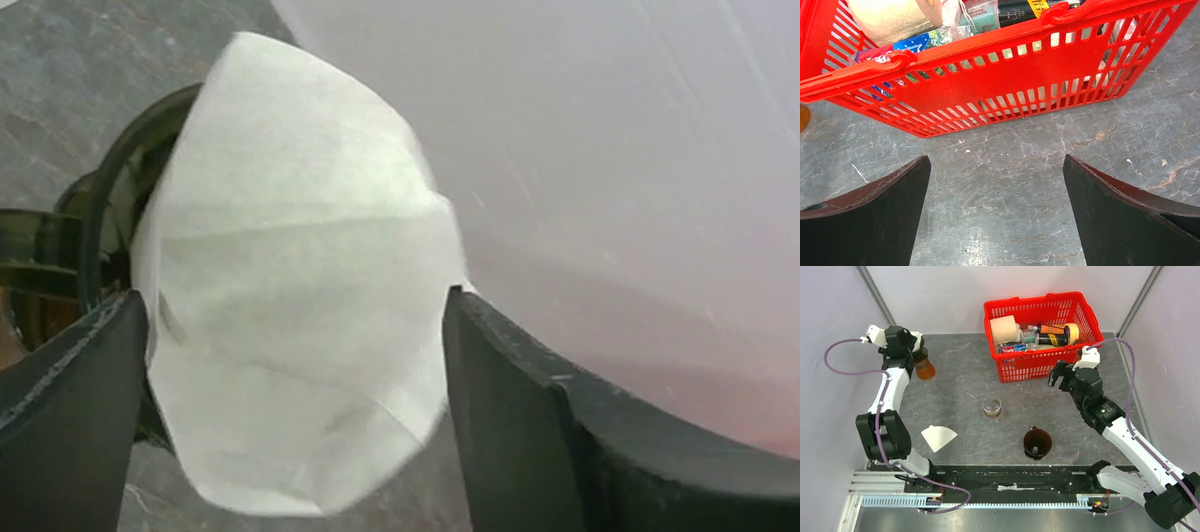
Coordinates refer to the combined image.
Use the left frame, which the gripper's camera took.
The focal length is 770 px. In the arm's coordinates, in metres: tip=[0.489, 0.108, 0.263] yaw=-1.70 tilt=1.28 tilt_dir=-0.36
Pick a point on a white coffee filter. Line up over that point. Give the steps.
White coffee filter: at (295, 271)
Where the gripper would land: (234, 329)
Gap right in the picture ≈ 0.010 m
Gap up in the picture ≈ 0.013 m
Picture right, in the arm's axes = (cos(yaw), sin(yaw)) = (cos(-1.70), sin(-1.70)) = (-0.129, -0.992)
Picture up, in the arm's axes = (-sin(yaw), cos(yaw)) = (0.992, -0.129)
Move = gap right * picture right + gap up * picture up = 0.010 * (-0.129, -0.992) + 0.013 * (0.992, -0.129) = (0.012, -0.012) m
New position = tip + move = (0.489, 0.108) + (0.012, -0.012) = (0.501, 0.096) m
Distance to move = sqrt(0.012^2 + (-0.012)^2) = 0.017 m
Lined up to begin with (within 0.02 m)? 0.017 < 0.02, so yes
